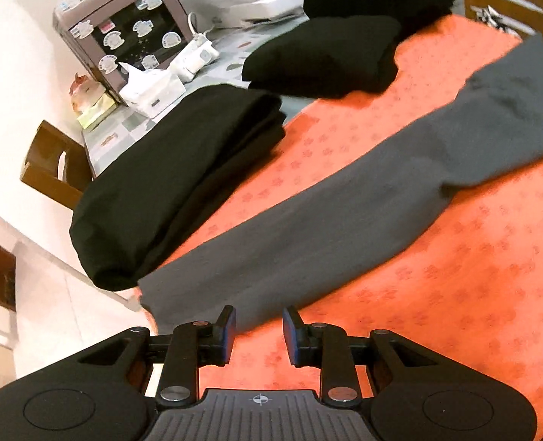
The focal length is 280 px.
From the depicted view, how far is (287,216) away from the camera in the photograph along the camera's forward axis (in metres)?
0.215

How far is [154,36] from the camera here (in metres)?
0.572

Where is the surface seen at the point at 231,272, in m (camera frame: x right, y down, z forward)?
(-0.029, 0.038, 0.205)

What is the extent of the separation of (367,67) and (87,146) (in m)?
0.648

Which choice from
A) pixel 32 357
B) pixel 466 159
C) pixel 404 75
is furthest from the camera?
pixel 32 357

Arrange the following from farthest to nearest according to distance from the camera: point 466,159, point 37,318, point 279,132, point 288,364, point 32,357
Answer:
point 37,318 > point 32,357 > point 279,132 > point 466,159 > point 288,364

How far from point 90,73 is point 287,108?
2.060 ft

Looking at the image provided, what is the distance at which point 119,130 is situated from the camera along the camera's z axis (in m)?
0.543

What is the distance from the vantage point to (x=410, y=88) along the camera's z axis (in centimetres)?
29.4

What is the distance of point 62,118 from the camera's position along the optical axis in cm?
66.8

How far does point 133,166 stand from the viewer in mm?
294

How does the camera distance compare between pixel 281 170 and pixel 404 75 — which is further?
pixel 404 75

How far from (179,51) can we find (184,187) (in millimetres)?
594

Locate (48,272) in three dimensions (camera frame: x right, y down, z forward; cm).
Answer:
(-186.0, 39.1, 182.7)

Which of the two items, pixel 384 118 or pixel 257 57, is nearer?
pixel 384 118

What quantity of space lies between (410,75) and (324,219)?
259 millimetres

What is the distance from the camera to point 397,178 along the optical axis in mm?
210

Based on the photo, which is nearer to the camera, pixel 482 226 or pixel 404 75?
pixel 482 226

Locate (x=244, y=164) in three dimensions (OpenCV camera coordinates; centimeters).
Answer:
(-2.5, -5.4, 27.1)

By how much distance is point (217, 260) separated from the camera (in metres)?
0.211

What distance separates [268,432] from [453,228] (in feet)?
0.659

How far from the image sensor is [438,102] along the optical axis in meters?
0.266

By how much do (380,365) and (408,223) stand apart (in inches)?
5.50
